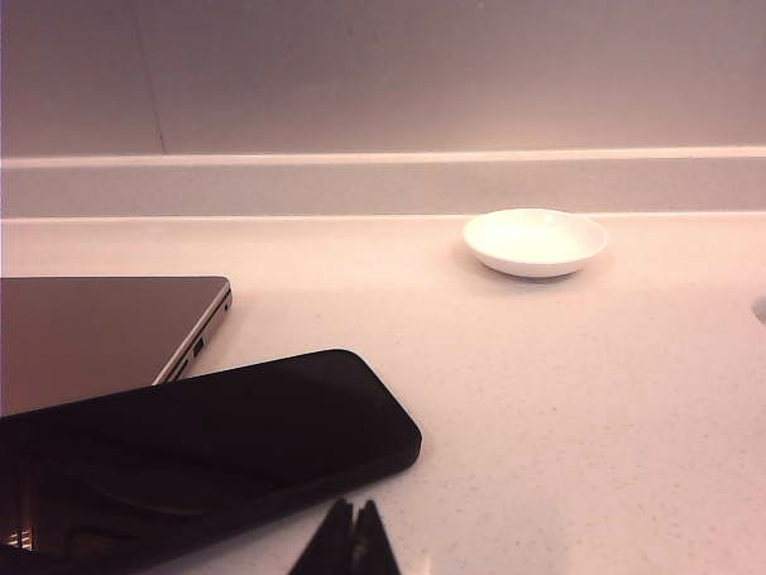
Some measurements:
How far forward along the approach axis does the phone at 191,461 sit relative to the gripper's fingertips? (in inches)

3.7 inches

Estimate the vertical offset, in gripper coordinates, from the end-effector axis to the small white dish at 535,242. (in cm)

down by 10.9 centimetres

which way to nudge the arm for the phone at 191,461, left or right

left

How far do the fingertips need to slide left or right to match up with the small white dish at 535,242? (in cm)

right by 9.6 centimetres

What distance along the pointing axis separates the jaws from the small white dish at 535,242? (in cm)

33.8 centimetres

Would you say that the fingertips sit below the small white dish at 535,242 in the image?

yes

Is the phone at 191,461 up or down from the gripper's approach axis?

down

